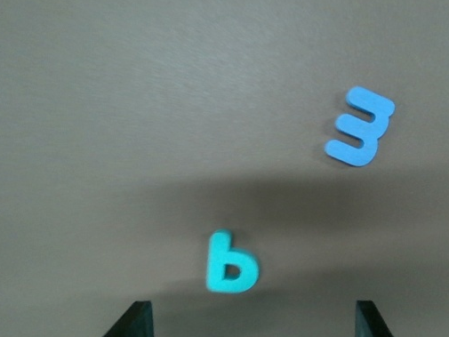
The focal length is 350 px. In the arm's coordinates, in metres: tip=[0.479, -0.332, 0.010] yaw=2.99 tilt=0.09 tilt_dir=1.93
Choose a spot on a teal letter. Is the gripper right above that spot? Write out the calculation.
Teal letter: pixel (221, 254)
Spot straight below the gripper: (255, 288)
Error right in the image ≈ -0.016 m
Error up in the image ≈ 0.022 m
Image right, in the arm's axes = (cos(yaw), sin(yaw)) = (cos(2.99), sin(2.99)) = (-0.989, 0.151)
Image up, in the arm's axes = (-sin(yaw), cos(yaw)) = (-0.151, -0.989)
Move = error right · image right + error up · image up = -0.016 · (-0.989, 0.151) + 0.022 · (-0.151, -0.989) = (0.013, -0.024) m
New position = tip + move = (0.479, -0.332) + (0.013, -0.024) = (0.492, -0.356) m
Length of the move = √(0.013² + (-0.024)²) = 0.027 m
Lined up (within 0.02 m)? 0.027 ≥ 0.02, so no
